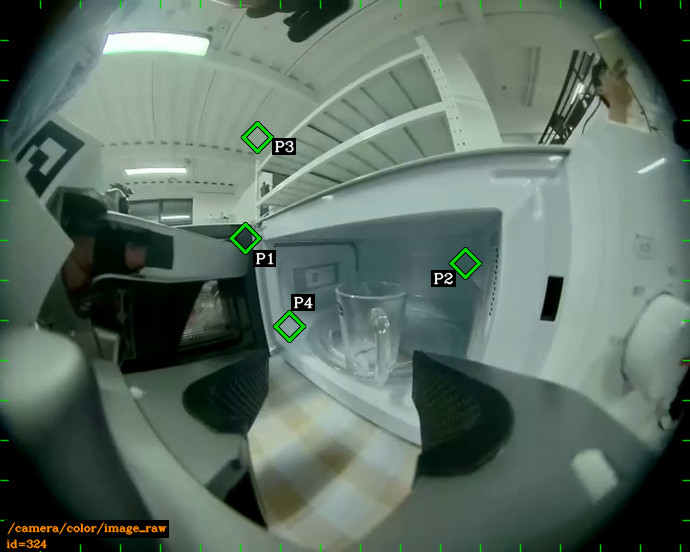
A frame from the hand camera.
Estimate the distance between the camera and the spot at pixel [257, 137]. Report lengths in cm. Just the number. 205.2
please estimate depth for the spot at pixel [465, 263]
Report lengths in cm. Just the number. 26.9
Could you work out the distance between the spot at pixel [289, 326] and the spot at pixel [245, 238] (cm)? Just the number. 17.1
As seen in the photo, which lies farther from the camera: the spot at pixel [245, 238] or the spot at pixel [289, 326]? spot at pixel [289, 326]
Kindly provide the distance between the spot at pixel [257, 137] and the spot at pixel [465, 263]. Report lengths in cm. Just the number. 329.7
